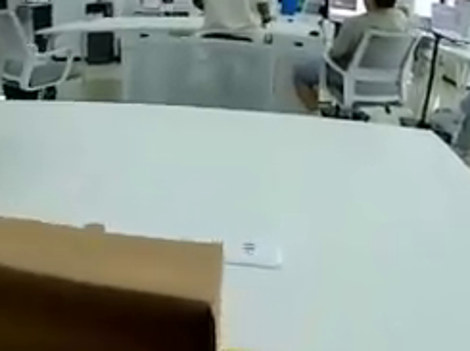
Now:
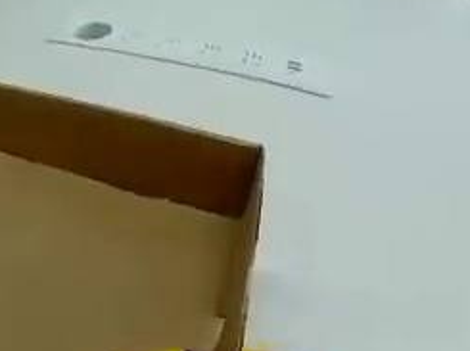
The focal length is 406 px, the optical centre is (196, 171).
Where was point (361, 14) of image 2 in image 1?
[302, 180]
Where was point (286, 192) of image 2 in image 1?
[249, 343]
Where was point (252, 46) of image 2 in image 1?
[214, 232]
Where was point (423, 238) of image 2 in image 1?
out of view
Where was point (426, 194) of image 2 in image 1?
[358, 324]
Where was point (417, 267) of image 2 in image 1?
out of view
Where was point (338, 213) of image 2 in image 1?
out of view
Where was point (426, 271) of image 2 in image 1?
out of view
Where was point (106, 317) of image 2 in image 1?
out of view
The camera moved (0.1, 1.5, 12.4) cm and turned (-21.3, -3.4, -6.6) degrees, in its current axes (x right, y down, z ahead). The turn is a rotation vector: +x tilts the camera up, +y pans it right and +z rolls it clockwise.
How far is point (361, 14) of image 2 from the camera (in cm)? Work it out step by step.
Same point in image 1: (302, 180)
Lens distortion: too large to triangulate
Depth ≈ 50.6 cm
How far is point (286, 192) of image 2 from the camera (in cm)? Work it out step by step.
Same point in image 1: (249, 343)
Lens distortion: too large to triangulate
Depth ≈ 27.7 cm
